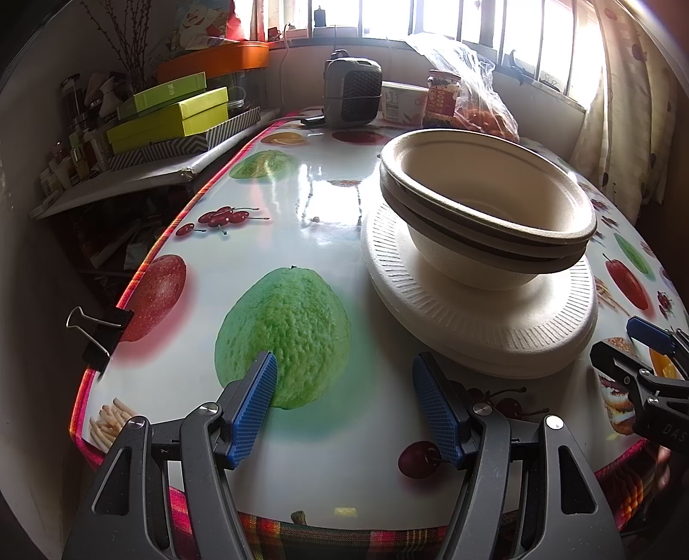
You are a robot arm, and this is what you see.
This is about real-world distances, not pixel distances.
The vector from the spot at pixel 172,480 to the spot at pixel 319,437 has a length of 7.7 cm.
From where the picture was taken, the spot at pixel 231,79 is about 44.0 cm away.
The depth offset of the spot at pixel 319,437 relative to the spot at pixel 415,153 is -4.9 cm.
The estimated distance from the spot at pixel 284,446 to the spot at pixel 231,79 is 70.2 cm.
